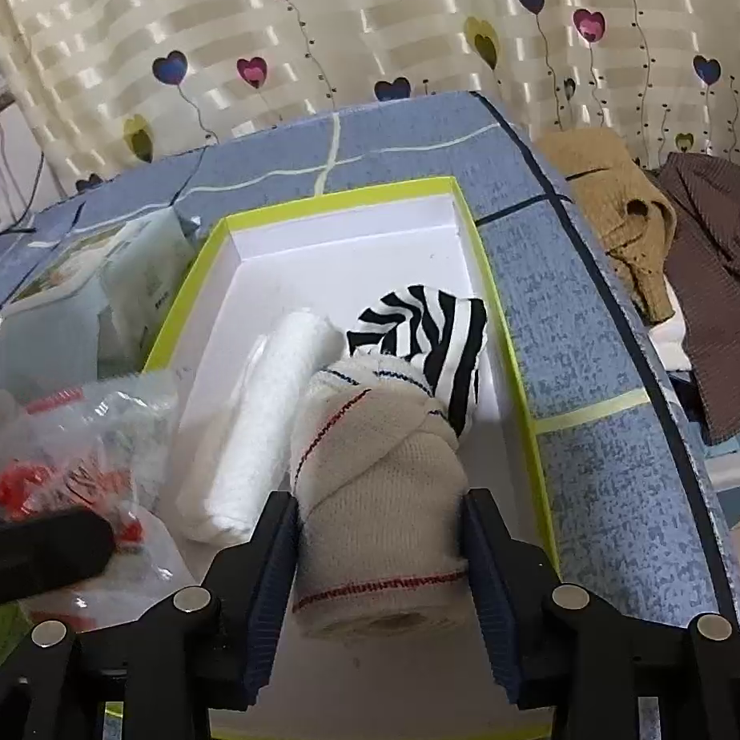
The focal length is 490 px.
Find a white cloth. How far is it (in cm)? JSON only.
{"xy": [376, 470], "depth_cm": 11.3}
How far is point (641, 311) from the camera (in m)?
0.433
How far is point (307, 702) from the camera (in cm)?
12.7
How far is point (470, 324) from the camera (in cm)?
16.7
